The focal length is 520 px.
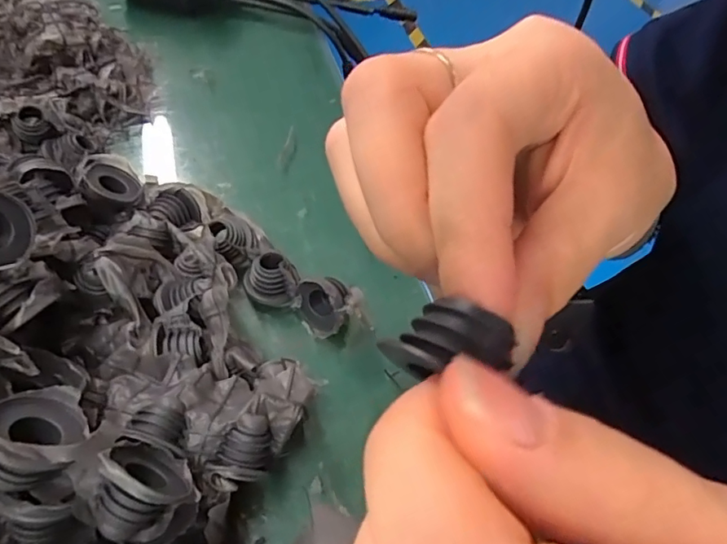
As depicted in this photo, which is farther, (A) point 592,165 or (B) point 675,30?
(B) point 675,30

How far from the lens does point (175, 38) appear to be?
40.8 centimetres

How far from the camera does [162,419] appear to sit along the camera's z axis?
18.4cm

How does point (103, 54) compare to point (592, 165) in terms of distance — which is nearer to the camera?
point (592, 165)

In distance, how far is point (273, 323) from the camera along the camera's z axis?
10.19 inches

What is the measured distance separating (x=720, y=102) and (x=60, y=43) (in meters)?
0.37

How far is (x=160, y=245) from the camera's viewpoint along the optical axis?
255 millimetres

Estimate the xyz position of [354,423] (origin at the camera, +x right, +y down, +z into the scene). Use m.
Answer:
(-0.004, 0.066, 0.226)

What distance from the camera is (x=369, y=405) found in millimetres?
230

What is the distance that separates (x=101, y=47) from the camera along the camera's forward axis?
35.2 centimetres

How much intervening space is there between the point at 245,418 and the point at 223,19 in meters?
0.36

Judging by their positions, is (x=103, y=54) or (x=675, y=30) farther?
(x=103, y=54)

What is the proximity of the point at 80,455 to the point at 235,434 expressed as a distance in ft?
0.18

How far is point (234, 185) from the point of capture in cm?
31.2

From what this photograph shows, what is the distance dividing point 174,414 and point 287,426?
0.139 feet

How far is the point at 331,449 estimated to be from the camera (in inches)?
8.67

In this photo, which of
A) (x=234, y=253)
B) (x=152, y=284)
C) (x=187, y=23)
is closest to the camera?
(x=152, y=284)

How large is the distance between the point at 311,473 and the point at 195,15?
378mm

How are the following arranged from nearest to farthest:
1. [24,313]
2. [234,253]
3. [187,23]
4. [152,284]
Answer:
[24,313], [152,284], [234,253], [187,23]

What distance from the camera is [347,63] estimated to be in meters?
0.44

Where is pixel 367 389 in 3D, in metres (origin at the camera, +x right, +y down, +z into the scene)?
(0.002, 0.053, 0.235)

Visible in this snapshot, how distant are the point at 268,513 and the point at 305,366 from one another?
0.214ft

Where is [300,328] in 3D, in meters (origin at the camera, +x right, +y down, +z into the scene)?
(-0.031, 0.028, 0.256)
